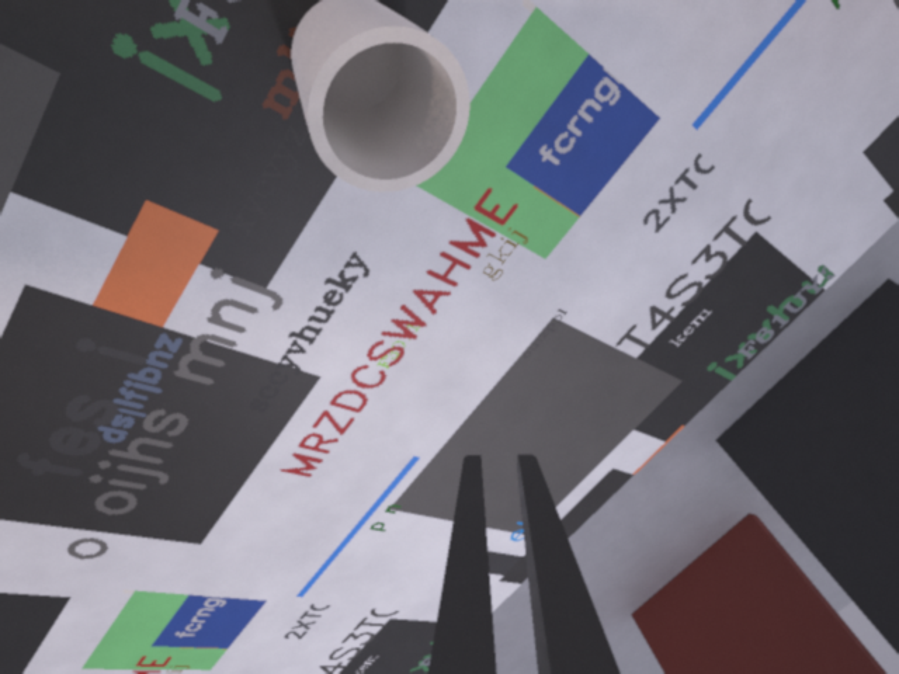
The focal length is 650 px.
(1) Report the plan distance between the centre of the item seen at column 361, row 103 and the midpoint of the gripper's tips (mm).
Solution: 39
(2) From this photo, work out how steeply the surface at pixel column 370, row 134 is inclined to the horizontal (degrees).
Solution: 86
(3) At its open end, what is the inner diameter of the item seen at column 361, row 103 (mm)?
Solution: 40
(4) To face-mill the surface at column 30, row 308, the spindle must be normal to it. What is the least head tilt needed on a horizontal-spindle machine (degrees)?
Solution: 90
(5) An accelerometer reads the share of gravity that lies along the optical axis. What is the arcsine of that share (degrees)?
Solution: 47
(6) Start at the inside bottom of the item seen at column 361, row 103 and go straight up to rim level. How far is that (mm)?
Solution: 50
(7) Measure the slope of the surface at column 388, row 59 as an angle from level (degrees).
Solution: 0
